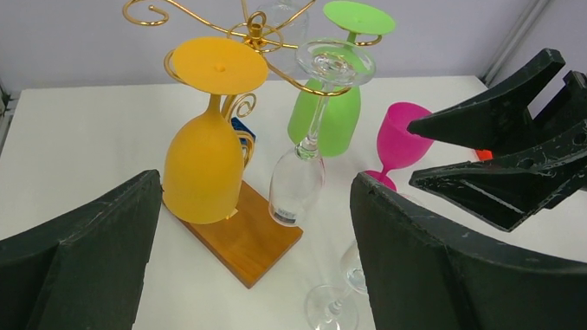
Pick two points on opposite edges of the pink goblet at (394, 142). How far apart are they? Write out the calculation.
Real size ≈ 7.1 cm
Endpoints: (378, 135), (423, 155)
Size in the image = √((423 - 378)² + (155 - 135)²) = 49 px
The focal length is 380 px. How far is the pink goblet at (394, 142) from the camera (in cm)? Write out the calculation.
Depth = focal length × real size / size in the image = 380 × 7.1 / 49 = 55.1 cm
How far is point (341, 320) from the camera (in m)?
0.50
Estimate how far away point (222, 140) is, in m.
0.34
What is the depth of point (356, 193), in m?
0.14
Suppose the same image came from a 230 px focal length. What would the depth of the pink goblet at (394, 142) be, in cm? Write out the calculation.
Depth = focal length × real size / size in the image = 230 × 7.1 / 49 = 33.3 cm
